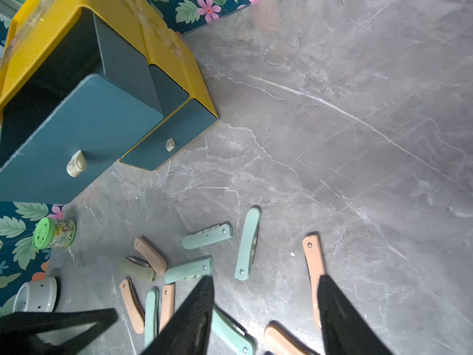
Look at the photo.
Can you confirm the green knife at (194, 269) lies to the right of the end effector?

nope

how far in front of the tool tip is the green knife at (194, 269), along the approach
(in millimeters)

160 mm

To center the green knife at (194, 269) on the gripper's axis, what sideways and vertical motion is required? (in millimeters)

left: 107 mm, down: 186 mm

